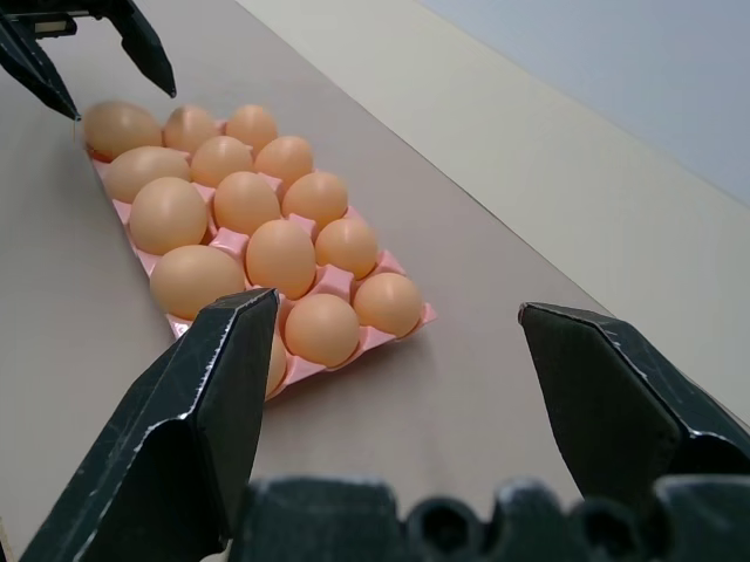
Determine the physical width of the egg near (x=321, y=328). 1.5 inches.
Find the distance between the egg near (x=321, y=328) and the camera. 9.2 inches.
